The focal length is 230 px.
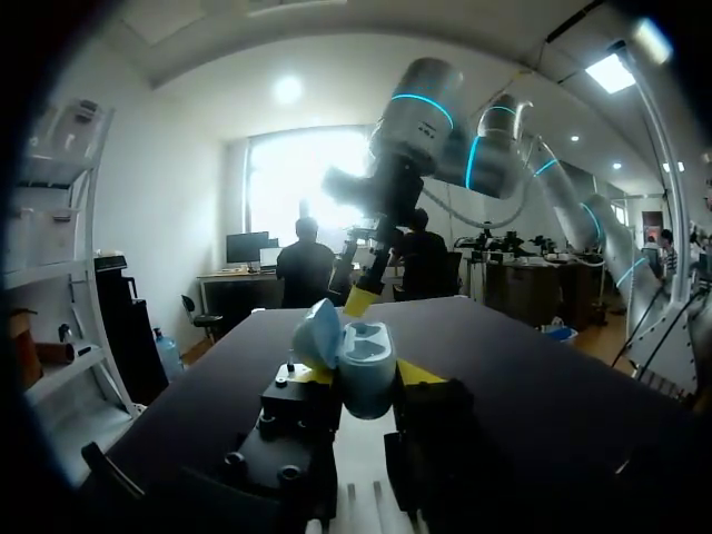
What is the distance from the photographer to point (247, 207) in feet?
8.54

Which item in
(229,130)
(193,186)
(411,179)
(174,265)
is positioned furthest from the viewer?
(229,130)

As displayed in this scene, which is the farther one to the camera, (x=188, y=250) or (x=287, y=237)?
(x=287, y=237)

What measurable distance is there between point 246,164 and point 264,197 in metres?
0.56

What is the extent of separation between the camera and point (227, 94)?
4.879 feet

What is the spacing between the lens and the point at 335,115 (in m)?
2.28

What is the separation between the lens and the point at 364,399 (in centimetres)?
9.5

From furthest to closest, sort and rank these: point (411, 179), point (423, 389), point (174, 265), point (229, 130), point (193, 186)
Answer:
point (229, 130)
point (193, 186)
point (174, 265)
point (411, 179)
point (423, 389)

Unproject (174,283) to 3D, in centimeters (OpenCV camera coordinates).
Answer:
(-177.5, 10.0, 162.2)

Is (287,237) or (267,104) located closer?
(267,104)

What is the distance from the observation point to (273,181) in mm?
2582

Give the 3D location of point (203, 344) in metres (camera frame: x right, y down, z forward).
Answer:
(-1.736, 0.766, 1.960)

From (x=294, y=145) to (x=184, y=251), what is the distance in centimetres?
180.8

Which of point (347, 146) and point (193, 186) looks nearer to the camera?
point (193, 186)

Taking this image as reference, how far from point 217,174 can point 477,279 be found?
329.0cm

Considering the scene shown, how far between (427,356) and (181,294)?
2325mm

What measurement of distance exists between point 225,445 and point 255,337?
325mm

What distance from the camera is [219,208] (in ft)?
7.86

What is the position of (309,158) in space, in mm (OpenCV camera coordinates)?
(-691, -1386, 2559)

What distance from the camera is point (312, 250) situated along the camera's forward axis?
161.6cm

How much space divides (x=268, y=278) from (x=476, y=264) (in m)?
2.10

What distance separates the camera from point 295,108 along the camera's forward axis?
2.04m

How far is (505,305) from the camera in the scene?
177.5 cm
